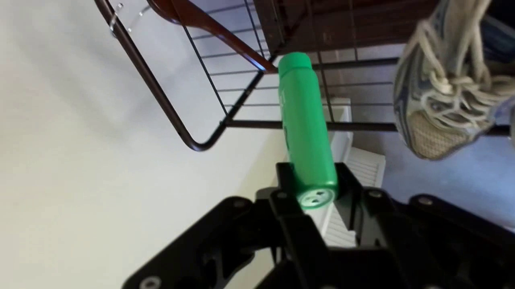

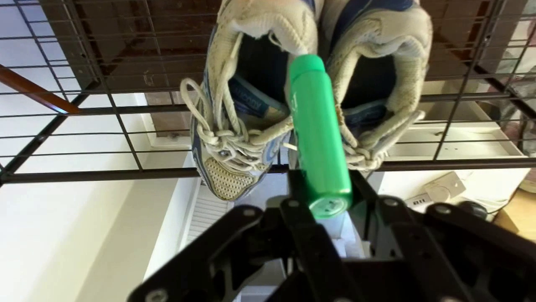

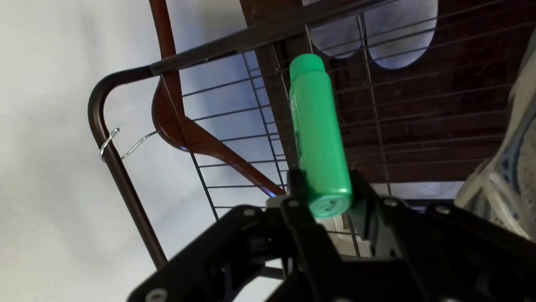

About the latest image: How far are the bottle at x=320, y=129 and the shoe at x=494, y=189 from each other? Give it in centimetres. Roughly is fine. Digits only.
11
